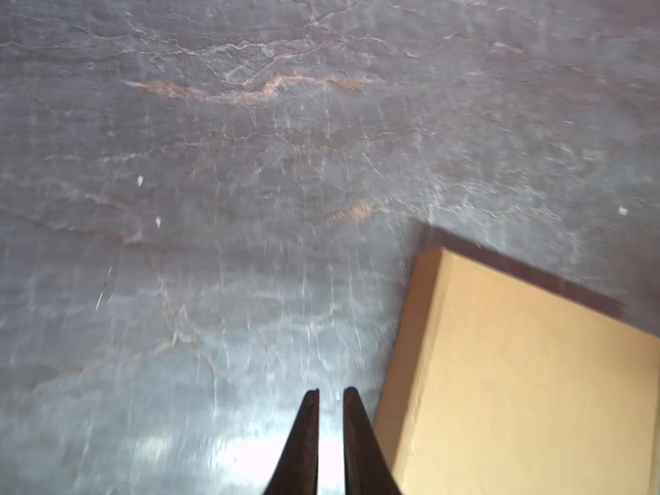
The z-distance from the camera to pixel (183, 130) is twenty centimetres.
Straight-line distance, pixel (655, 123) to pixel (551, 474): thirty-five centimetres.
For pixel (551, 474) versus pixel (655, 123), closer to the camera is pixel (551, 474).
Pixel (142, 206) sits nineteen centimetres from the camera.
